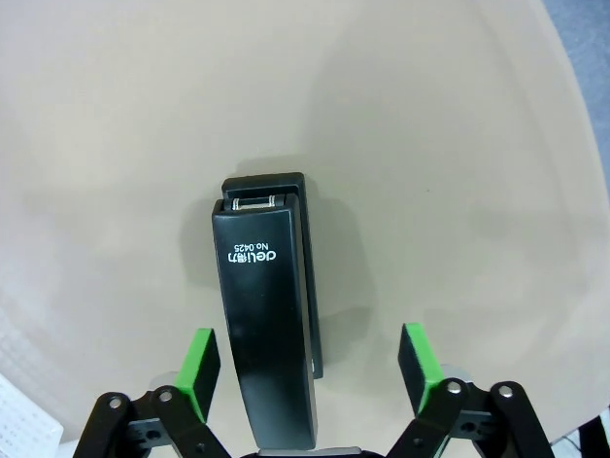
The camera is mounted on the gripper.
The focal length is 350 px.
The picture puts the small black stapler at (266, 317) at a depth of 0.115 m.
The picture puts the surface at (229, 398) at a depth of 0.214 m.
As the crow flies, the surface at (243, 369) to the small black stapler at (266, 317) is 0.025 m.
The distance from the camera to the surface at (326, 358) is 0.189 m.
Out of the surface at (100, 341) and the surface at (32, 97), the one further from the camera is the surface at (100, 341).
